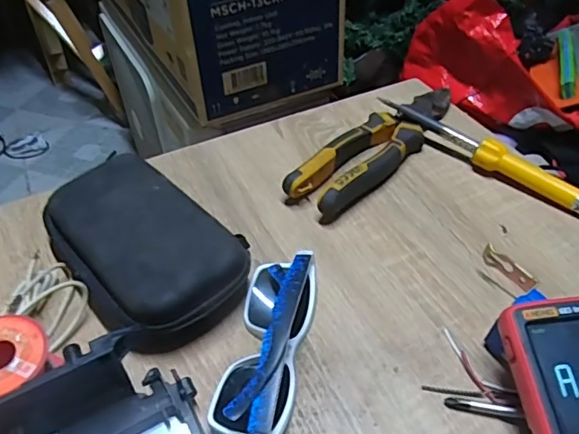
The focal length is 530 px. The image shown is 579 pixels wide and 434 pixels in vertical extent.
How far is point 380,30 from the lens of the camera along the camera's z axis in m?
1.04

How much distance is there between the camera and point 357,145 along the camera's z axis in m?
0.50

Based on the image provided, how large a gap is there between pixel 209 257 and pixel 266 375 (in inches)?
3.67

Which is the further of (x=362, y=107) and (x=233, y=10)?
(x=233, y=10)

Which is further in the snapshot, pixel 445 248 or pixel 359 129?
pixel 359 129

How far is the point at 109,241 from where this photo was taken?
1.240 feet

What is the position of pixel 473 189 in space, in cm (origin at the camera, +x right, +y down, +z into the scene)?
(16.6, -2.4, 47.2)

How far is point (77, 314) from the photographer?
387 millimetres

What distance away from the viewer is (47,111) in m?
1.89

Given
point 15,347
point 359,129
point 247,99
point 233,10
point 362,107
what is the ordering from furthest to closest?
point 247,99 → point 233,10 → point 362,107 → point 359,129 → point 15,347

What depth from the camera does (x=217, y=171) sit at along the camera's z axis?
502 millimetres

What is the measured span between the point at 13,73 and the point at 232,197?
195.8 cm

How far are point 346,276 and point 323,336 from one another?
57 mm

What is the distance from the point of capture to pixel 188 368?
356 mm

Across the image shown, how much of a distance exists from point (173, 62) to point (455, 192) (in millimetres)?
569

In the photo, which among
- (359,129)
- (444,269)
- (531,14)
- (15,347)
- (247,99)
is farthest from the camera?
(531,14)

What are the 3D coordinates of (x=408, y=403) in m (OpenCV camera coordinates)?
(0.075, 0.119, 0.332)

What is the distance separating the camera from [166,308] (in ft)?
1.11

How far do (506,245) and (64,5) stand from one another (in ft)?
5.45

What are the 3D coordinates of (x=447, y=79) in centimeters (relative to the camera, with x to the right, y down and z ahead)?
(29.3, -25.4, 97.1)

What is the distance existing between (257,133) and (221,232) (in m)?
0.19

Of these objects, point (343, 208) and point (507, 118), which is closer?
point (343, 208)

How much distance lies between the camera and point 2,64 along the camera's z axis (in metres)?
2.03
